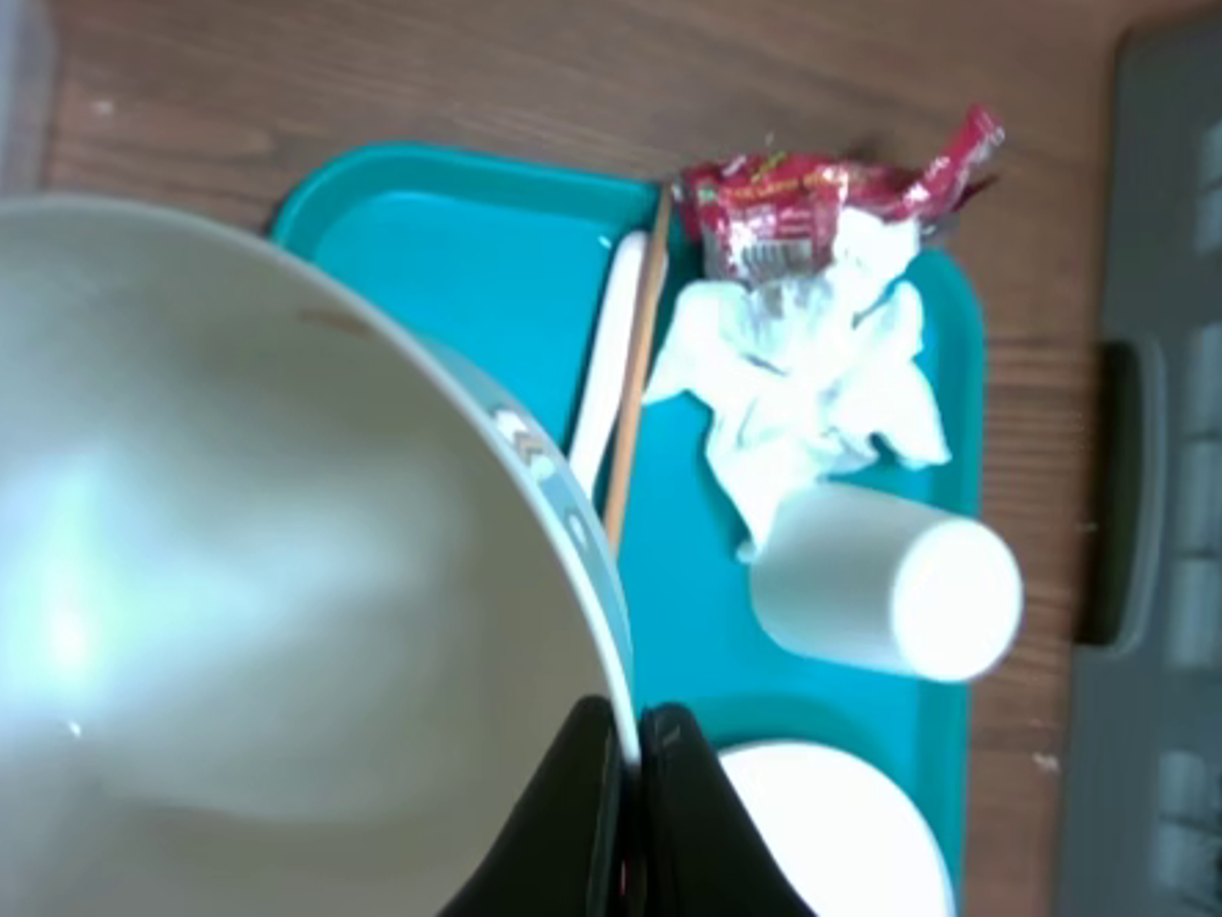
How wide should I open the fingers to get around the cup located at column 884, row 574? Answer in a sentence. It measures about 6.3 cm.
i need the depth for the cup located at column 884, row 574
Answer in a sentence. The camera is 30.8 cm from the cup located at column 884, row 574.
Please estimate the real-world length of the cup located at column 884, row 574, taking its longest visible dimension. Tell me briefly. About 9.9 cm.
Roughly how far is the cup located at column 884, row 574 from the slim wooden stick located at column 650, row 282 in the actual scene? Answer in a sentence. That's roughly 13.8 cm.
